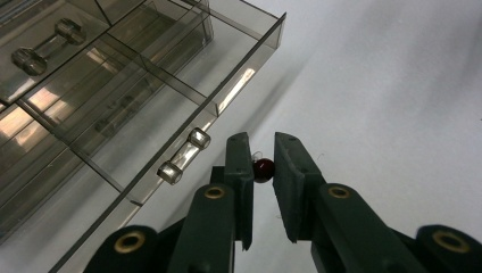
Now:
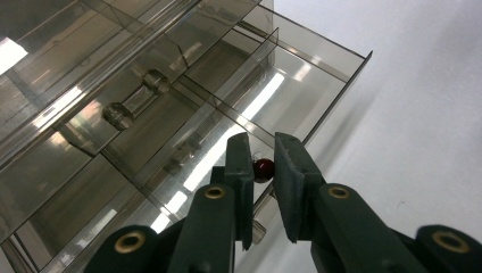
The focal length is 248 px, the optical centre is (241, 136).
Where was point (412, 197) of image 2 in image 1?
[330, 149]
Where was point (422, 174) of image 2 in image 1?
[340, 130]
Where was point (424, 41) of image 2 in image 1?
[350, 17]
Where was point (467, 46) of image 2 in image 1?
[385, 21]
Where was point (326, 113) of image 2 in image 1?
[240, 65]
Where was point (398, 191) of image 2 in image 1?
[319, 145]
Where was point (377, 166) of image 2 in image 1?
[302, 124]
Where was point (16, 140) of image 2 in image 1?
out of view
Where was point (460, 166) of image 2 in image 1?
[373, 122]
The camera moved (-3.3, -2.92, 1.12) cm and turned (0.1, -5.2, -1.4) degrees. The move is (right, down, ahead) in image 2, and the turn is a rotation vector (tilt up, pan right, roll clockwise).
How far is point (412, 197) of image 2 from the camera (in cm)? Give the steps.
In image 1: (330, 149)
Lens distortion: small
Without the rotation = (330, 149) rotated by (-0.1, 5.2, 1.4) degrees = (356, 152)
Parallax in x = 356 − 412 = -56 px
Pixels from centre = 356 − 241 = 115 px
Depth = (focal length × move right − pixels from centre × move ahead) ÷ parallax = (248 × (-3.3) − 115 × 1.12) ÷ (-56) = (-818.4 − 128.8) ÷ (-56) = -947.2 ÷ (-56) = 16.9 cm
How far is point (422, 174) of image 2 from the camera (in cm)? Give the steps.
In image 1: (340, 130)
Lens distortion: small
Without the rotation = (340, 130) rotated by (-0.1, 5.2, 1.4) degrees = (367, 133)
Parallax in x = 367 − 422 = -55 px
Pixels from centre = 367 − 241 = 126 px
Depth = (focal length × move right − pixels from centre × move ahead) ÷ parallax = (248 × (-3.3) − 126 × 1.12) ÷ (-55) = (-818.4 − 141.12) ÷ (-55) = -959.52 ÷ (-55) = 17.4 cm
